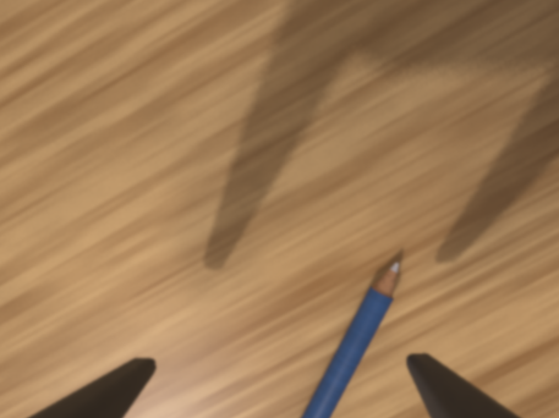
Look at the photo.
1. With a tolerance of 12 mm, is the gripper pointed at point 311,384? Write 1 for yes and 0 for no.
0
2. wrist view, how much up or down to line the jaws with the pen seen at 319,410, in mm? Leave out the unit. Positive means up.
-28
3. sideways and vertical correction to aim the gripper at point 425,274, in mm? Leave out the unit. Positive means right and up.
(+54, +22)
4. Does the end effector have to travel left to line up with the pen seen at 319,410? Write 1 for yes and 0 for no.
0
